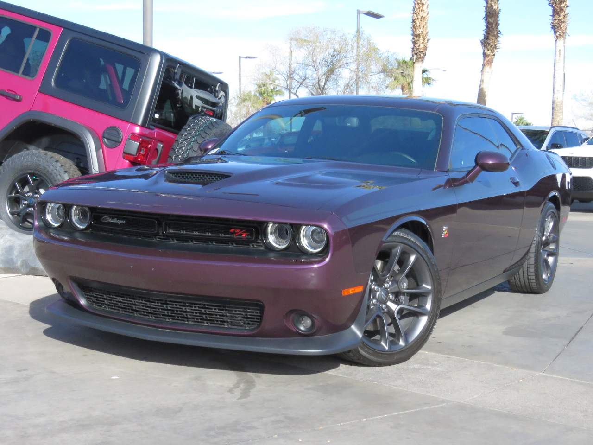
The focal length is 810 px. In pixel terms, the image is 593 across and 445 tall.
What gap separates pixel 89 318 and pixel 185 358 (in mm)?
551

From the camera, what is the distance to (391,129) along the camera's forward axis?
5109 mm

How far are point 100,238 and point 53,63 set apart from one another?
3.72 m

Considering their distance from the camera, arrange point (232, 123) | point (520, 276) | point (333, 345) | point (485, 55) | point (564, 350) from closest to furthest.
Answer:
point (333, 345) → point (564, 350) → point (520, 276) → point (485, 55) → point (232, 123)

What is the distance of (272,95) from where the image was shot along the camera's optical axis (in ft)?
145

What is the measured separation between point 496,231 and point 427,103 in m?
0.96

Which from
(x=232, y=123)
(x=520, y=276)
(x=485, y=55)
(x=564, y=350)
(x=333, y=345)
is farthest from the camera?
(x=232, y=123)

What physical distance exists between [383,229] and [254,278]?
0.73 meters

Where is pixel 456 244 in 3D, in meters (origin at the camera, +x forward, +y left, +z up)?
(4.75, -0.94, -0.13)

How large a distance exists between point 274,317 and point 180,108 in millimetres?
4454

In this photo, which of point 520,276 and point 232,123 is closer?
point 520,276

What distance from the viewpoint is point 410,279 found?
438 cm

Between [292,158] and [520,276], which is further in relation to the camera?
[520,276]

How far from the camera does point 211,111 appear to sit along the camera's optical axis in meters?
8.46

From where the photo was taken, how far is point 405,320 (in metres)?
4.43

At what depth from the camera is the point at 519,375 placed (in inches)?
166

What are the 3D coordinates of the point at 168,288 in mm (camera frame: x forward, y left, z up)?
(3760, 596, -307)

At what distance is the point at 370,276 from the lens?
396 centimetres

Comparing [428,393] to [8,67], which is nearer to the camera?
[428,393]

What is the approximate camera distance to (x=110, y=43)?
7.23 meters

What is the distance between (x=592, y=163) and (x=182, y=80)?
10.4 meters

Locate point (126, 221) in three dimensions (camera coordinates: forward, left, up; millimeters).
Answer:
(4020, 845, 6)

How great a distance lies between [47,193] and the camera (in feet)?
14.3
